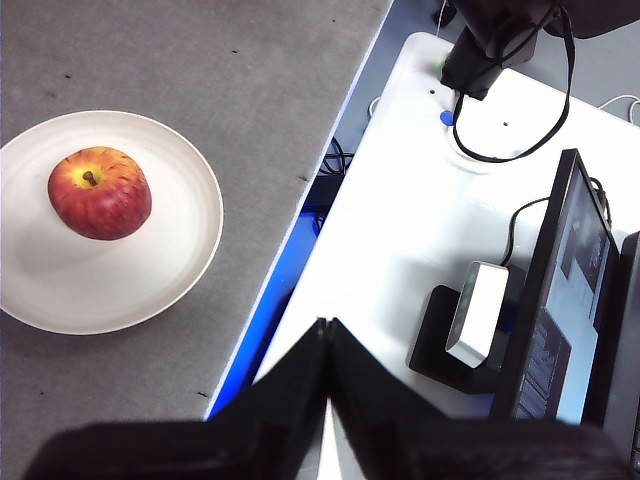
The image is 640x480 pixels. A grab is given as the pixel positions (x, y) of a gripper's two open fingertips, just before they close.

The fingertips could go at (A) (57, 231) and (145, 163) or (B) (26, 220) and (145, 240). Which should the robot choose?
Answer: A

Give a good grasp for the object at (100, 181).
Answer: [[46, 216], [155, 177]]

